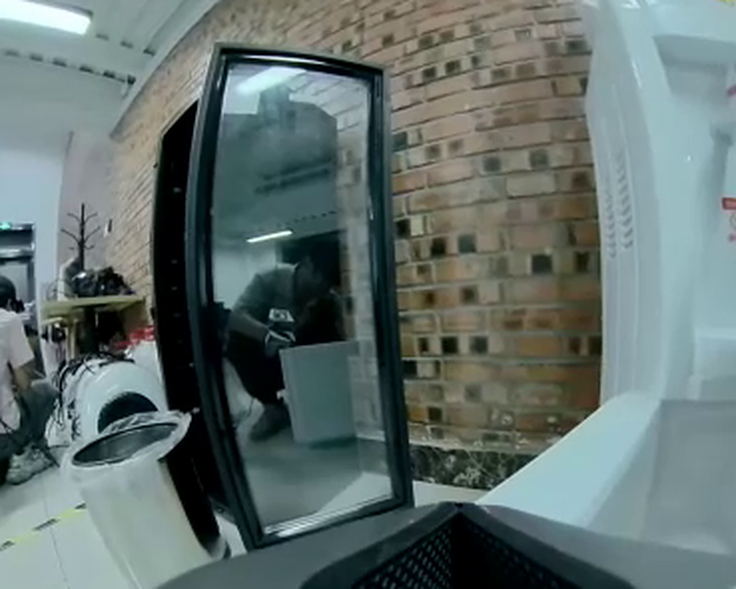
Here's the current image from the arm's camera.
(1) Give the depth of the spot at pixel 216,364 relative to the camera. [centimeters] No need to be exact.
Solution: 52
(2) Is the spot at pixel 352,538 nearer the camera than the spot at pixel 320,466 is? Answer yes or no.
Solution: yes
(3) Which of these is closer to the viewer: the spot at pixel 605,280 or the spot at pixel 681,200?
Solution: spot at pixel 681,200
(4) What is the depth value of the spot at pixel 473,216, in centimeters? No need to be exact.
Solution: 68
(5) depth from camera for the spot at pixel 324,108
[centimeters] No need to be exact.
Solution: 63
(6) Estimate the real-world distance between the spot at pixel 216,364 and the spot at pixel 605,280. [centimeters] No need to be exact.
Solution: 66
